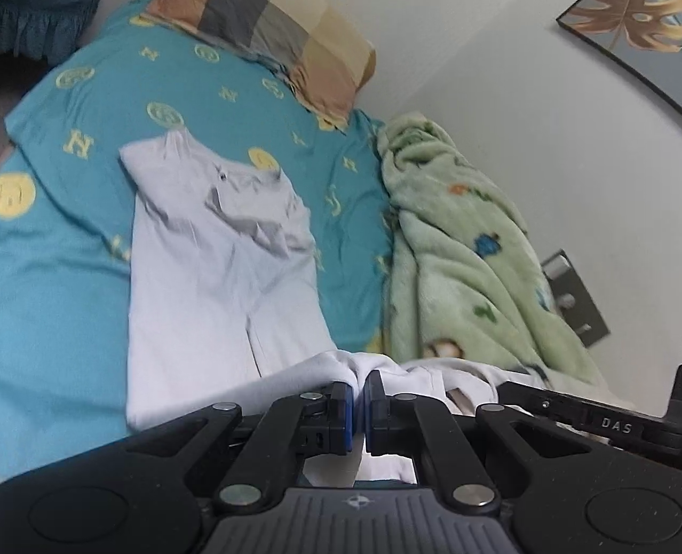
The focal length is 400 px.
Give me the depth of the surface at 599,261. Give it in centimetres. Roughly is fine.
87 centimeters
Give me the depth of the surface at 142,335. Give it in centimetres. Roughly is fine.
37 centimeters
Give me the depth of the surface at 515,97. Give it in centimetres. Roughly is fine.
118 centimeters
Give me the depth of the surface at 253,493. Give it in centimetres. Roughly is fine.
6 centimeters
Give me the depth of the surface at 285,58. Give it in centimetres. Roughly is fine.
105 centimeters
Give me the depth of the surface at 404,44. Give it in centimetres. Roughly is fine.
139 centimeters
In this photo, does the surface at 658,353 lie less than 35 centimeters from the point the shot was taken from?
no
